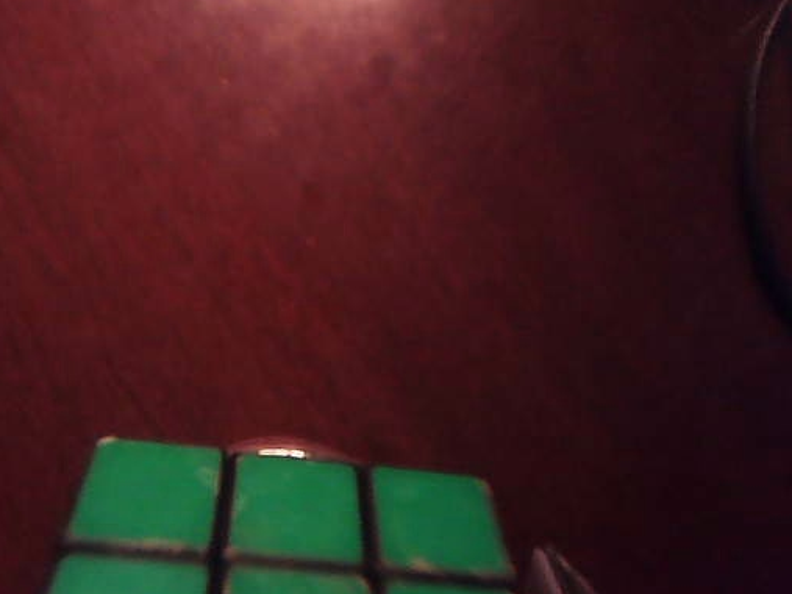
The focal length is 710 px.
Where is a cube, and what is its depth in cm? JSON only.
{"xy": [438, 527], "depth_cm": 9.3}
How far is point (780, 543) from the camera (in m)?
0.21
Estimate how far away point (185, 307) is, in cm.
20.7
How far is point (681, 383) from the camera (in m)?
0.21
